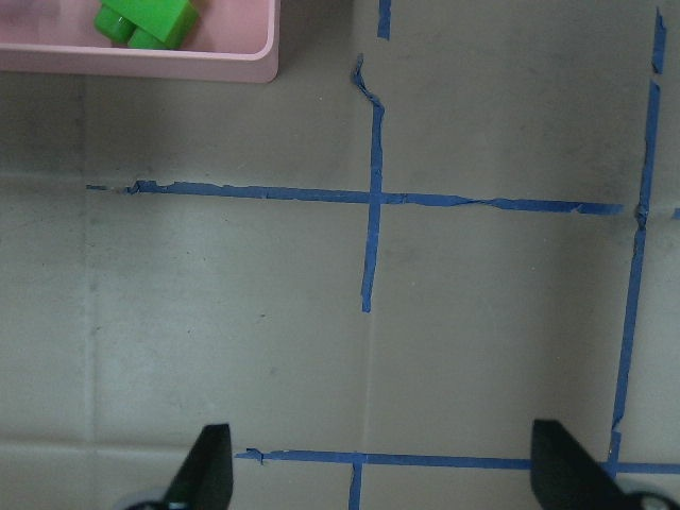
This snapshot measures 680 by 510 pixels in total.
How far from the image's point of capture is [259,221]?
0.434 metres

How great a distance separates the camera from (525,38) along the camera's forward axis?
42.1 cm

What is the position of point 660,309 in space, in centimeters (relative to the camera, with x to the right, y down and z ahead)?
(29.0, 5.0, 44.8)

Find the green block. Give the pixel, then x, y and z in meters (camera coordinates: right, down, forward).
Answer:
[142, 18], at (-0.154, -0.183, 0.381)

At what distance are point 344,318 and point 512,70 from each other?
26.0 centimetres

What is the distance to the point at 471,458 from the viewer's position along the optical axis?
460 mm

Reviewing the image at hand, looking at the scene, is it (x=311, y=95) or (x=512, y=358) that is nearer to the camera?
(x=311, y=95)

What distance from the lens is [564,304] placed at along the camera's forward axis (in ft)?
1.465

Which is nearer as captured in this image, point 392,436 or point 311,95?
point 311,95

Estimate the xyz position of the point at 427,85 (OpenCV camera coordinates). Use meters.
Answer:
(0.073, -0.145, 0.424)

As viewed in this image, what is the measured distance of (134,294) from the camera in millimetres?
439

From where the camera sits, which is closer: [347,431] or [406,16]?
[406,16]

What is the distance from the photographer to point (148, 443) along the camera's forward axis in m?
0.454

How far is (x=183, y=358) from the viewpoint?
0.446m

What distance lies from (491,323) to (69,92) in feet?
1.376

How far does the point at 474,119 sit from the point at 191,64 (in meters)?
0.235

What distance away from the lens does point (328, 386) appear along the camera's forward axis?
1.479ft

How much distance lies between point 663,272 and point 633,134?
0.127m
